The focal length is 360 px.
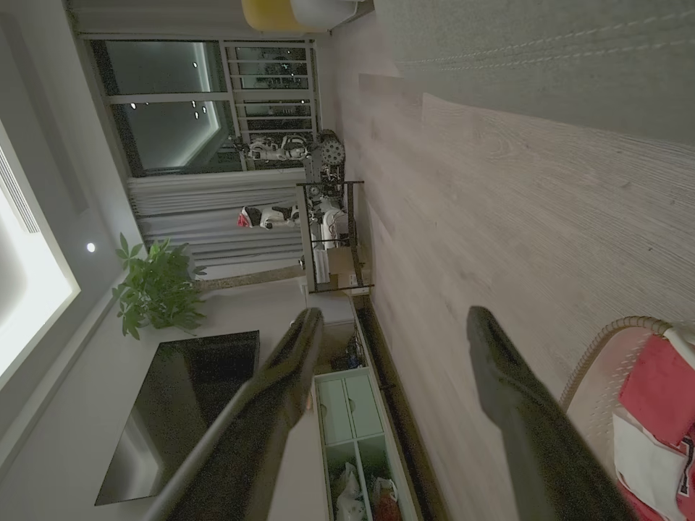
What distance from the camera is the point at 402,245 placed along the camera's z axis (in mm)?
1702

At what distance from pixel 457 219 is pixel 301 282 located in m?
2.481

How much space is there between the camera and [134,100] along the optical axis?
362.8 centimetres

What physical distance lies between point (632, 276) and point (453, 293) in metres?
0.676

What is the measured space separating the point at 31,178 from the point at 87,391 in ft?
6.003

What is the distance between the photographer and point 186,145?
12.719 ft

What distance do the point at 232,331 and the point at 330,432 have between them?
1.459 meters

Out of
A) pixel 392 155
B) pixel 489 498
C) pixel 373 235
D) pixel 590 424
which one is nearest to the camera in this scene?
pixel 590 424

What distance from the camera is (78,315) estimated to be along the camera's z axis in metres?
3.363

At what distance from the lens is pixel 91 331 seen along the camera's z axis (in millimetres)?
3202

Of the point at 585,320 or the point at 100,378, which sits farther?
the point at 100,378

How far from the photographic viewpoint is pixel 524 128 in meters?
0.665

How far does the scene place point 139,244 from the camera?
3.983 meters

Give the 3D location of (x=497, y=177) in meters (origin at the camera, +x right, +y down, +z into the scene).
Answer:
(0.340, -0.187, 0.783)

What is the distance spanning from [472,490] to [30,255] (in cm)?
359.7

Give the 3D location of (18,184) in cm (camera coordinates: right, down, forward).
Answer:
(-242.2, -56.6, 290.5)

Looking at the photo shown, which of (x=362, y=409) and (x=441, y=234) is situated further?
(x=362, y=409)

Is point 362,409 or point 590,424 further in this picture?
point 362,409

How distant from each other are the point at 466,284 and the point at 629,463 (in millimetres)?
669

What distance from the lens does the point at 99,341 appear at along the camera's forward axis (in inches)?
122.29

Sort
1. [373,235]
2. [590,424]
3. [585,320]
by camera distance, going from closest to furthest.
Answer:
[590,424], [585,320], [373,235]

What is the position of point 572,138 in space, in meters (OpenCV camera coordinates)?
(0.364, -0.199, 0.545)

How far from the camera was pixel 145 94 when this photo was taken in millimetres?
3627
